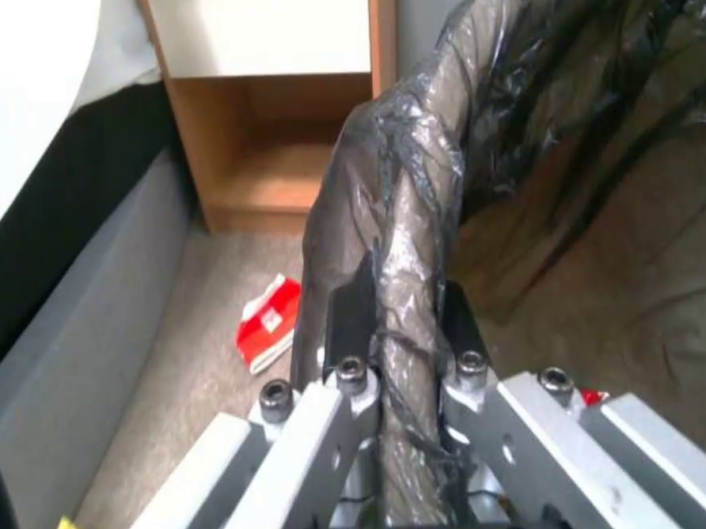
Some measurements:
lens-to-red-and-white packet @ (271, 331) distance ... 68.1 centimetres
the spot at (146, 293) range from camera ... 69.9 centimetres
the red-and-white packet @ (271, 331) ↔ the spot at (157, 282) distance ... 24.2 centimetres
